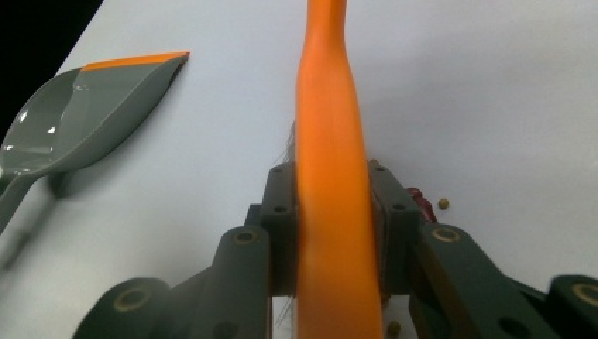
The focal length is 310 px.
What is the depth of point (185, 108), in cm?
24.5
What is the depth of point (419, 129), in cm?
15.1
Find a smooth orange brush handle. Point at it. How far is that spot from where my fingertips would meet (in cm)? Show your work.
Where the fingertips would meet: pixel (322, 186), depth ~ 11.2 cm
Smooth orange brush handle: pixel (339, 314), depth ~ 7.0 cm
Ahead = object depth - fingertip depth = 7.0 - 11.2 = -4.2 cm
Right of the fingertips ~ 0.0 cm
Down from the fingertips ~ 2.7 cm
Total distance = sqrt(ahead**2 + right**2 + down**2) = sqrt((-4.2)**2 + 0.0**2 + 2.7**2) = 5.0 cm
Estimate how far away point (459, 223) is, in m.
0.13
